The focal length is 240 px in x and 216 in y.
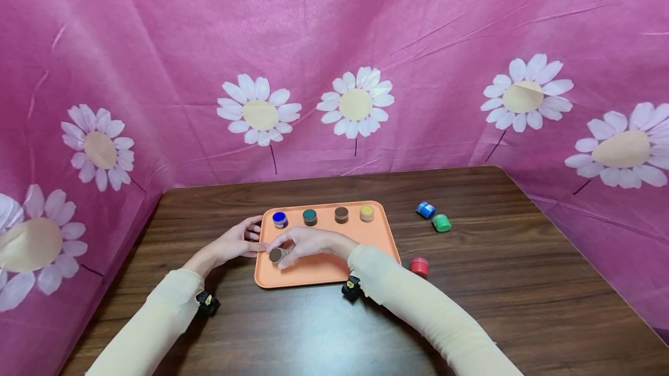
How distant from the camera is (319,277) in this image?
19.58 inches

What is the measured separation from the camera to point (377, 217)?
0.586 m

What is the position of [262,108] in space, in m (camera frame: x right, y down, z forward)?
(-0.145, -0.191, 0.522)

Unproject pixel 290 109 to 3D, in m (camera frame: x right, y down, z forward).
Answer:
(-0.085, -0.193, 0.535)

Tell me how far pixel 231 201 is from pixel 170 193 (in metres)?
0.195

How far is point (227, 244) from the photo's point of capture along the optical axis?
465 millimetres

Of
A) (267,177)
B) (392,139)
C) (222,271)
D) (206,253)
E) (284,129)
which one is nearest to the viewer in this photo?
(206,253)

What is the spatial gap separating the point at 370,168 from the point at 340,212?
0.709 ft

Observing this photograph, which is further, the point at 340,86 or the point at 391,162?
the point at 391,162

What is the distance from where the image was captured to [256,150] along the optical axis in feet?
2.032

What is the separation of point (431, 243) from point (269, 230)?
0.379 meters

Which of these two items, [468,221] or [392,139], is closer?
[468,221]

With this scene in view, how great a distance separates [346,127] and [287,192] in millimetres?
250

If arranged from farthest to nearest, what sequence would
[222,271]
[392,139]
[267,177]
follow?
[267,177] → [392,139] → [222,271]

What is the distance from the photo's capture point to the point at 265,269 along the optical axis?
0.507 meters

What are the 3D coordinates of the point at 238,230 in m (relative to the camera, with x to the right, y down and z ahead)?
(-0.193, 0.100, 0.514)

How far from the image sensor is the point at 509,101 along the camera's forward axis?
58.2 cm

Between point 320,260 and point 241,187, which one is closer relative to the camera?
point 320,260

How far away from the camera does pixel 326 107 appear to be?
580mm

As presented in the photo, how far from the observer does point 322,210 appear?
0.615m

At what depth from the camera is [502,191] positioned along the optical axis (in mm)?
652

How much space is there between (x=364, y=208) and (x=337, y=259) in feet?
0.485

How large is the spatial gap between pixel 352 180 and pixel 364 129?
0.169 m
